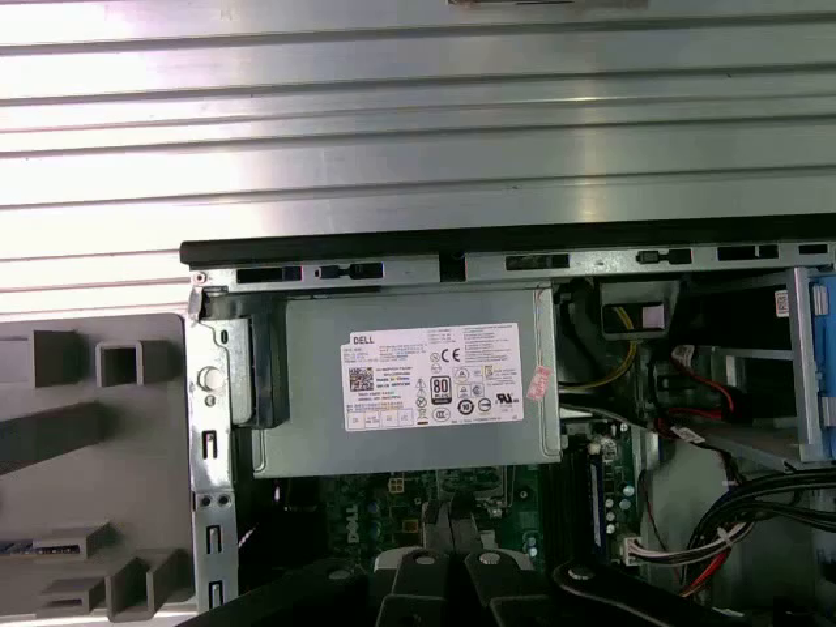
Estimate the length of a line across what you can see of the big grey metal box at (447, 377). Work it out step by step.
Real size ≈ 10.6 cm
Endpoints: (289, 387), (533, 373)
Size in the image = √((533 - 289)² + (387 - 373)²) = 244 px
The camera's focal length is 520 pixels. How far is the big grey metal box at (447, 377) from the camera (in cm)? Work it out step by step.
Depth = focal length · real size / size in the image = 520 · 10.6 / 244 = 22.6 cm
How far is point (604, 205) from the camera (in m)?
0.266
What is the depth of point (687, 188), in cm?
27.4
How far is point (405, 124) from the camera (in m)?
0.263
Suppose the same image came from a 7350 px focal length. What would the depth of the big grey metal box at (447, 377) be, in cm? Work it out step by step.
Depth = focal length · real size / size in the image = 7350 · 10.6 / 244 = 319.3 cm
